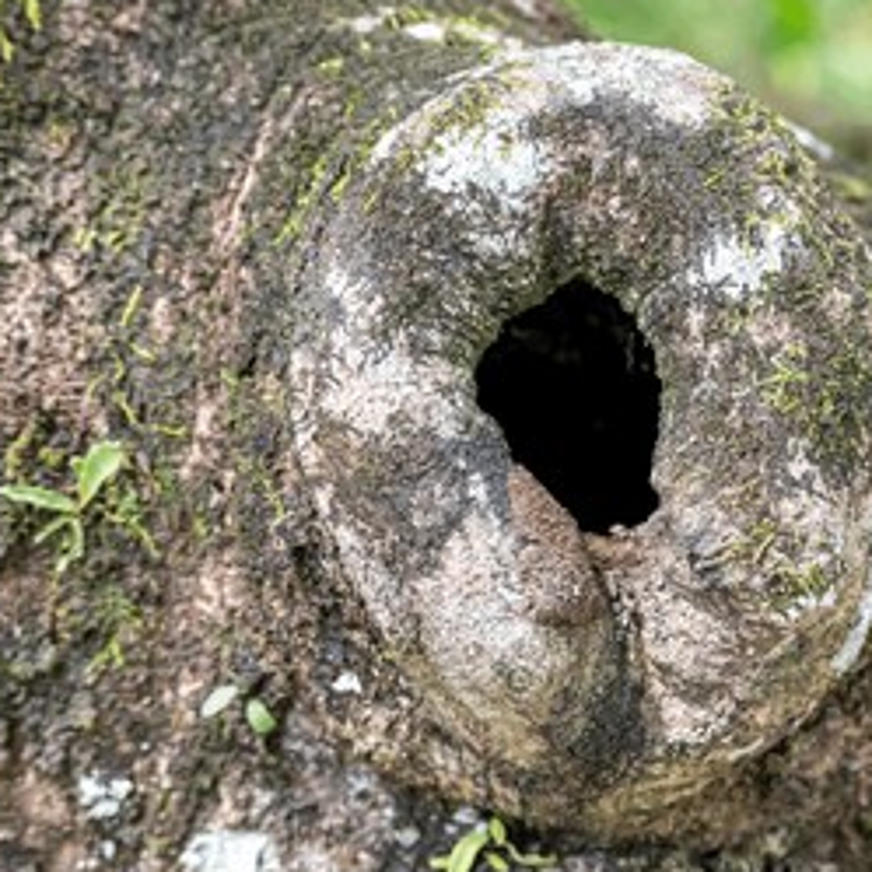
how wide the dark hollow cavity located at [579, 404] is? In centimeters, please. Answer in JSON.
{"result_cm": 3.0}
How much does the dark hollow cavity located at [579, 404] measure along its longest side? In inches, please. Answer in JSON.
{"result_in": 1.7}
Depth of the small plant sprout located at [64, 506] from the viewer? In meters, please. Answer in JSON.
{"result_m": 0.454}
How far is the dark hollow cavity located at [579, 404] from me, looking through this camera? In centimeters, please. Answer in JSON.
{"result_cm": 49.0}
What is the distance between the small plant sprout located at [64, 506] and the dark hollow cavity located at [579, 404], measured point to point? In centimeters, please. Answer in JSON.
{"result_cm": 9.8}
